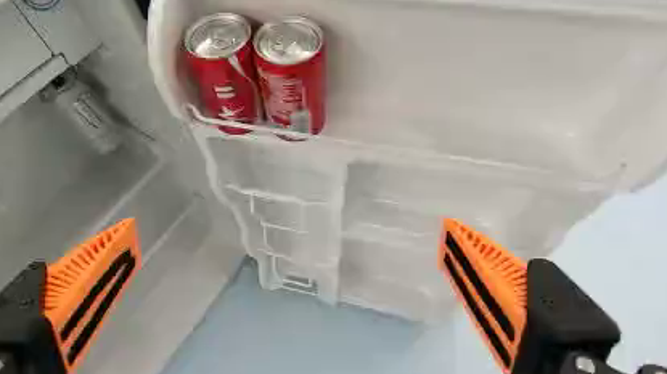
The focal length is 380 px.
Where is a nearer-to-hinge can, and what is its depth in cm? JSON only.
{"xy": [224, 71], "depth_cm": 30.0}
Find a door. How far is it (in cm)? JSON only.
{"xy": [462, 82], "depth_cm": 31.4}
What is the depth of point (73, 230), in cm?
69.2
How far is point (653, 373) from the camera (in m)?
0.100
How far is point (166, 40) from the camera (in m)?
0.301
